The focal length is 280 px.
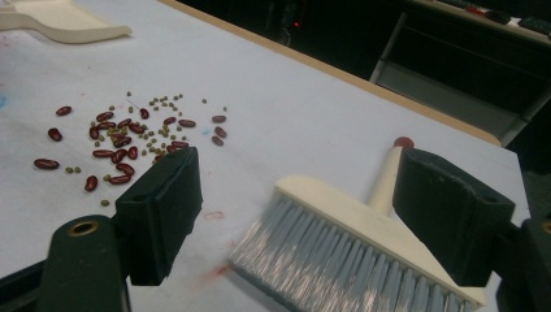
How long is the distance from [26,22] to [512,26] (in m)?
1.36

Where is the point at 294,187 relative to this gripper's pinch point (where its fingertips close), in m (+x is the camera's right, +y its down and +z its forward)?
(0.007, 0.019, 0.116)

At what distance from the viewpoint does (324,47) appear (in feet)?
6.01

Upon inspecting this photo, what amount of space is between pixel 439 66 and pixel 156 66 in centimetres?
156.7

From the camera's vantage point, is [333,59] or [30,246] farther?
[333,59]

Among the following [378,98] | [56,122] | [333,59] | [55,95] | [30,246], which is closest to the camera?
[30,246]

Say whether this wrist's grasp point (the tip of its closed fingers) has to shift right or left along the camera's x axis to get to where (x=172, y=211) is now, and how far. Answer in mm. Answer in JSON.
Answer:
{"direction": "left", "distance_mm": 36}

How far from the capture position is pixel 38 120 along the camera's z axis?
0.26 meters

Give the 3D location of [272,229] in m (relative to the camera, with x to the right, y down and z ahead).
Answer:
(-0.002, 0.054, 0.209)

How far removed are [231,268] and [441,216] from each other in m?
0.14

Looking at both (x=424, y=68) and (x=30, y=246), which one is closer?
(x=30, y=246)

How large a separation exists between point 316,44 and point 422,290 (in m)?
1.87

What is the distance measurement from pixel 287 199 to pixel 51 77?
0.30m

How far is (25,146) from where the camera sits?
0.23 metres

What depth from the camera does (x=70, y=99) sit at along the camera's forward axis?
0.29 metres

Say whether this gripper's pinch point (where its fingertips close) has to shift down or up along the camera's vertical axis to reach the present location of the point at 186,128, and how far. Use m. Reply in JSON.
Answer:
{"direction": "up", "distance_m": 0.035}

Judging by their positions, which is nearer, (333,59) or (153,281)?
(153,281)

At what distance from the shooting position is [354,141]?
340 millimetres

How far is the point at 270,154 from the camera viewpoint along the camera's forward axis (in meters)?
0.29

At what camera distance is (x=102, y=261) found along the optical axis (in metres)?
0.05

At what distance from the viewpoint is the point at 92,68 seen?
34.1 centimetres

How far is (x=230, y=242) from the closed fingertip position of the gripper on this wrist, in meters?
0.11

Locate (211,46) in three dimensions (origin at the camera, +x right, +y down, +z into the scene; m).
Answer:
(-0.106, -0.182, 0.469)

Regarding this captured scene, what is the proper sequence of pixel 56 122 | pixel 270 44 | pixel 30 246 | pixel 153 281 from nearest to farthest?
pixel 153 281, pixel 30 246, pixel 56 122, pixel 270 44

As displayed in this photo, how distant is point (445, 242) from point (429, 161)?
2.3cm

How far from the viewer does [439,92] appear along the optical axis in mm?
1554

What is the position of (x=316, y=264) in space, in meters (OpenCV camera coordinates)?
(0.029, 0.075, 0.195)
